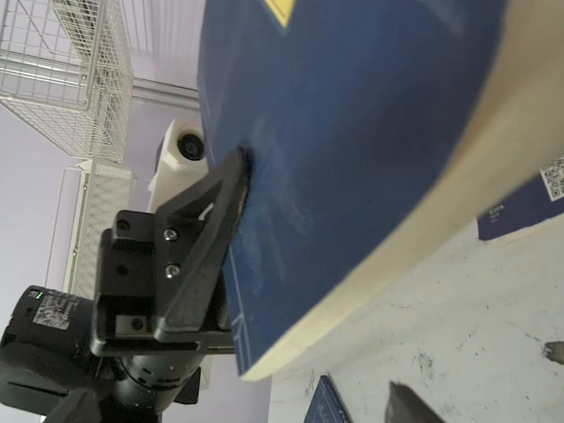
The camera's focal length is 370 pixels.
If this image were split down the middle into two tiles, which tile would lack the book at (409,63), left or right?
Left
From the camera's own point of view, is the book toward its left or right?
Right
